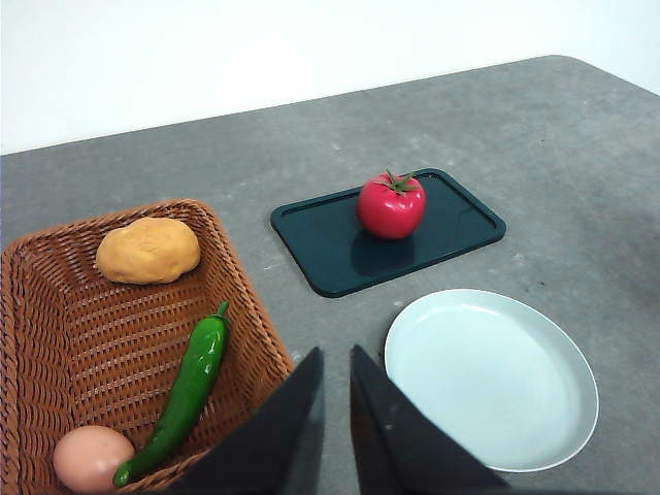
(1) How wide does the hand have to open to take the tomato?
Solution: 77 mm
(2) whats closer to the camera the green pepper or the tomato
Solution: the green pepper
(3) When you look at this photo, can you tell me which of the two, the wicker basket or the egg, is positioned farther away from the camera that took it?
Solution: the wicker basket
